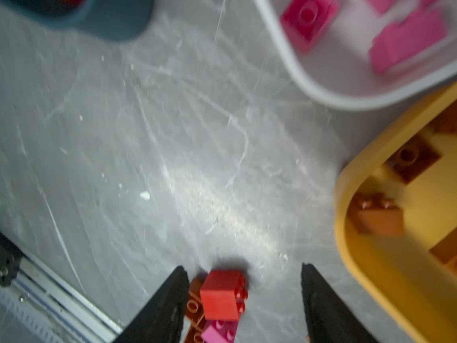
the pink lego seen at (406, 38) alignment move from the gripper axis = 0.111 m right, then 0.103 m up
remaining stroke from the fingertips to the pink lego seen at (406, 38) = 0.095 m
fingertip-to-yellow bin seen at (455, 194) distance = 0.196 m
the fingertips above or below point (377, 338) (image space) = Above
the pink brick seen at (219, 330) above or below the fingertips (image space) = Below
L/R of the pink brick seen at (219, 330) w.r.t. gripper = Left
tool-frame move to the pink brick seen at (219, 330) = 0.024 m left, then 0.152 m down, then 0.051 m forward
